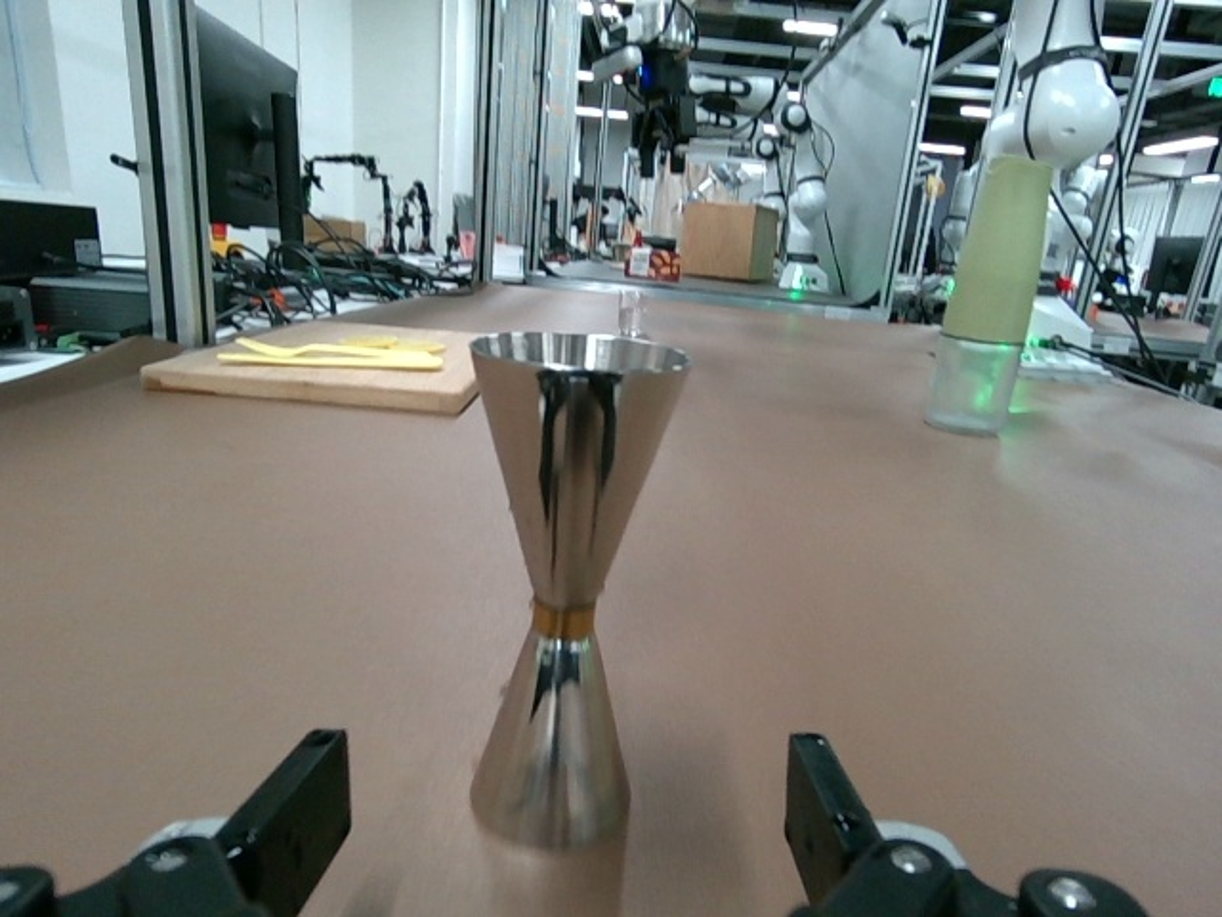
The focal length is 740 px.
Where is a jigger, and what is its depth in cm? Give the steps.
Position in the image: (571, 572)
Edge pixels: (579, 335), (579, 849)
Span in pixels = 849 - 335 = 514 px
True span: about 12.4 cm
Depth = focal length * true span / span in pixels = 740 * 12.4 / 514 = 17.9 cm
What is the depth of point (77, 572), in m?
0.280
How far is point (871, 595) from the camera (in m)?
0.324
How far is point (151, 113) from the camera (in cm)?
61.6
